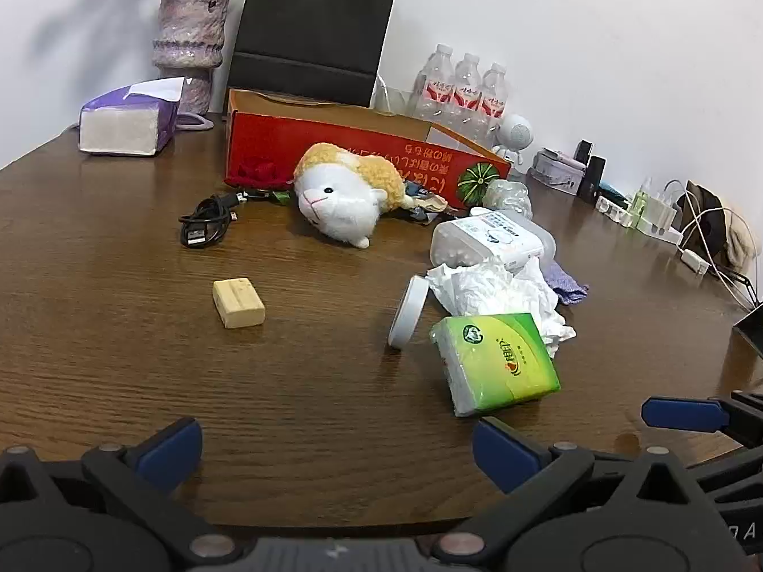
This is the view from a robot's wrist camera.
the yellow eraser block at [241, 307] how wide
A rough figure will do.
Approximately 1 inch.
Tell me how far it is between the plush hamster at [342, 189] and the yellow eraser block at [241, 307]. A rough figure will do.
Somewhere around 5 inches.
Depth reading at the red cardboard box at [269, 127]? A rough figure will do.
It's 15 inches away.
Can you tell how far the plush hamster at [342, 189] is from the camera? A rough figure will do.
The camera is 12 inches from the plush hamster at [342, 189].
